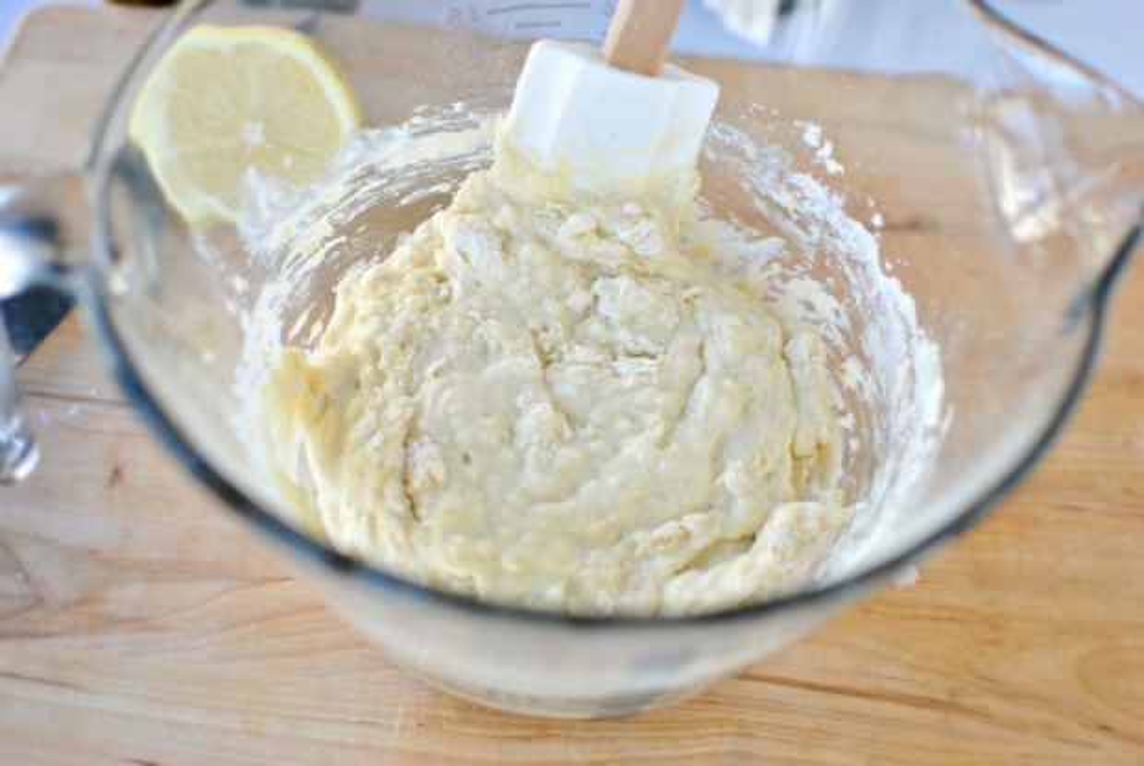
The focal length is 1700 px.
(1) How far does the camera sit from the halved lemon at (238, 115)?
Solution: Around 43.6 centimeters.
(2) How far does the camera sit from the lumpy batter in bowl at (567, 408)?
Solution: Around 43.3 centimeters.
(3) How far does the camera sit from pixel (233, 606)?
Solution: Around 44.1 centimeters.
